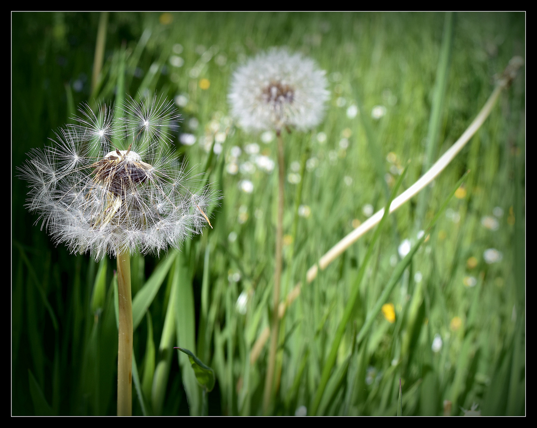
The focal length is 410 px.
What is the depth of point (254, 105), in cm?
18.2
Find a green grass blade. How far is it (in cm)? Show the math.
Position in the image: (351, 302)
Endpoints: (312, 414), (407, 165)
Span in pixels = sqrt((407 - 312)**2 + (414 - 165)**2) = 267 px
True span ~ 8.9 cm
Depth = focal length * true span / span in pixels = 410 * 8.9 / 267 = 13.7 cm
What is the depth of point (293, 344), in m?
0.175
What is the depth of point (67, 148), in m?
0.124
